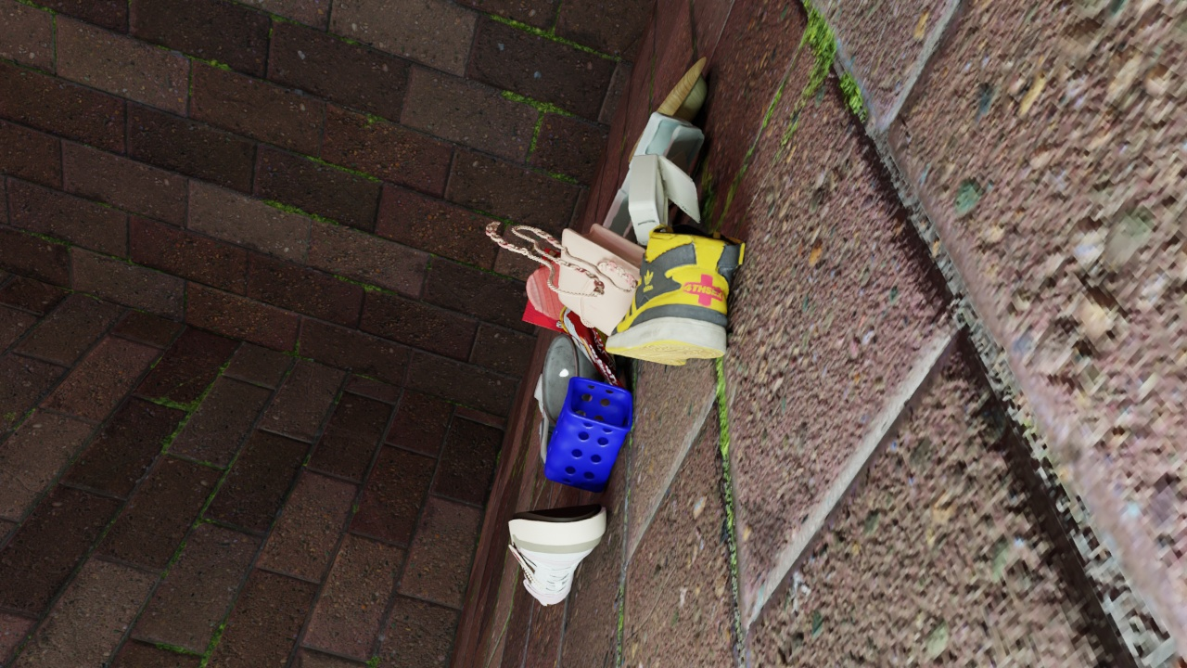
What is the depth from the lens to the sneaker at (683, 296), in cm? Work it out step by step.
Opposite edges: (688, 233), (662, 364)
Real span across the line of sight ≈ 12.9 cm
Span in the image = √((688 - 662)² + (364 - 233)²) = 134 px
Focal length ≈ 850 px
Depth = focal length × real span / span in the image = 850 × 12.9 / 134 = 81.8 cm
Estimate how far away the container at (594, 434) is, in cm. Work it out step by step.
Opposite edges: (606, 383), (570, 486)
Real span across the line of sight ≈ 13.9 cm
Span in the image = √((606 - 570)² + (486 - 383)²) = 109 px
Depth = focal length × real span / span in the image = 850 × 13.9 / 109 = 108.4 cm
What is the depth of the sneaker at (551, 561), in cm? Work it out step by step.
Opposite edges: (553, 509), (553, 605)
Real span across the line of sight ≈ 12.0 cm
Span in the image = 605 - 509 = 96 px
Depth = focal length × real span / span in the image = 850 × 12.0 / 96 = 106.2 cm
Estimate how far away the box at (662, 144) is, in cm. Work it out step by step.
Opposite edges: (692, 124), (641, 243)
Real span across the line of sight ≈ 17.5 cm
Span in the image = √((692 - 641)² + (243 - 124)²) = 129 px
Depth = focal length × real span / span in the image = 850 × 17.5 / 129 = 115.3 cm
